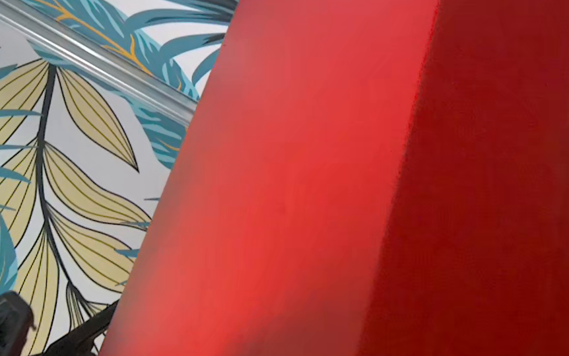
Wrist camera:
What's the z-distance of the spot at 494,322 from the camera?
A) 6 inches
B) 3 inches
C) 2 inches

B)

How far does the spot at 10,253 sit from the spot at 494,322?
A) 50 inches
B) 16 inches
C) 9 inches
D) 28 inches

D)

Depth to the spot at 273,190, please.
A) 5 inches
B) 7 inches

A)

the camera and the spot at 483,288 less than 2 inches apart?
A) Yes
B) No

B)

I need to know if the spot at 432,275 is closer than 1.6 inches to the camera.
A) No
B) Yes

A)

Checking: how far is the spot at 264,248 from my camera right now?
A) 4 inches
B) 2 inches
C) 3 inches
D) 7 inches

A)

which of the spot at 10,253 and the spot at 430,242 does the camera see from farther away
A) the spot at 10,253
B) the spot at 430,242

A)

